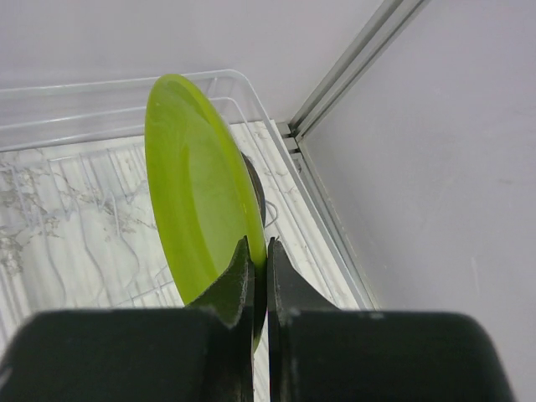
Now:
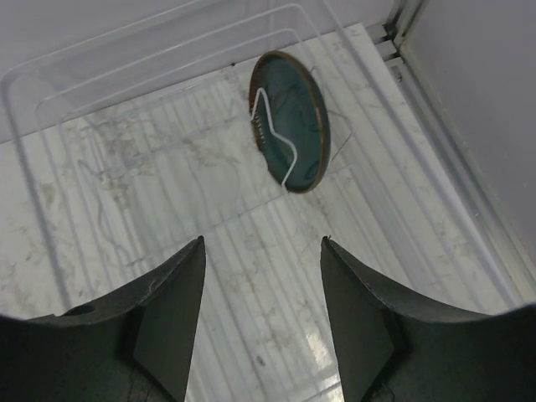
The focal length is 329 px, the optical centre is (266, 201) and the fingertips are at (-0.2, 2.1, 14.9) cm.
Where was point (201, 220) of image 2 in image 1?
[113, 293]
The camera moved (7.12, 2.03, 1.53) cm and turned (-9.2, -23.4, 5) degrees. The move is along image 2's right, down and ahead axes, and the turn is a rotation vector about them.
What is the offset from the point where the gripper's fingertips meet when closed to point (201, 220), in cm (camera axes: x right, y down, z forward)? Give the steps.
In image 1: (113, 293)
Lens distortion: small
Corrected for the turn = (113, 293) rotated by (9.2, 23.4, -5) degrees = (265, 238)
Disparity in x = 265 - 201 = 64 px
Pixels from centre = 265 - 266 = -1 px
Depth = (focal length * move right - pixels from centre * move ahead) / disparity = (329 * 7.12 - (-1) * 1.53) / 64 = (2342.48 - (-1.53)) / 64 = 2344.01 / 64 = 36.6 cm
Right of the camera = (x - centre x) * depth / focal length = (201 - 266) * 36.6 / 329 = -7.2 cm
Down from the camera = (y - centre y) * depth / focal length = (220 - 201) * 36.6 / 329 = 2.1 cm
From the fingertips = (right, down, depth) - fingertips = (-7.2, 2.1, 36.6) - (-0.2, 2.1, 14.9) = (-7.0, 0.0, 21.7) cm
Between the fingers? no
